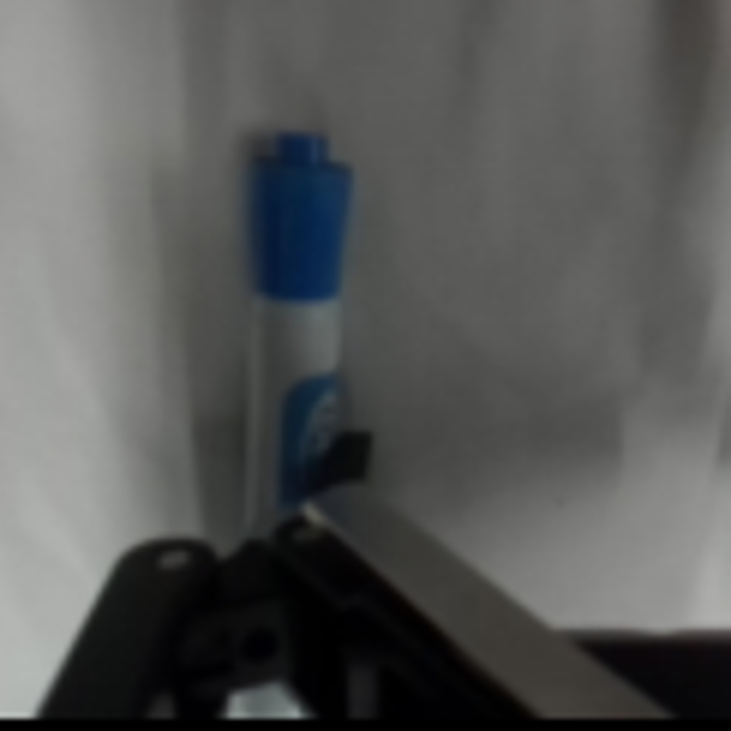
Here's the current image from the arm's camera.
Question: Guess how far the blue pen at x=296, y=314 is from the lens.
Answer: 5 in.

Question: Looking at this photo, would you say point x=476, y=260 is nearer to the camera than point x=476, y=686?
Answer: No.

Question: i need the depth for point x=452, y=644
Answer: 3 in.

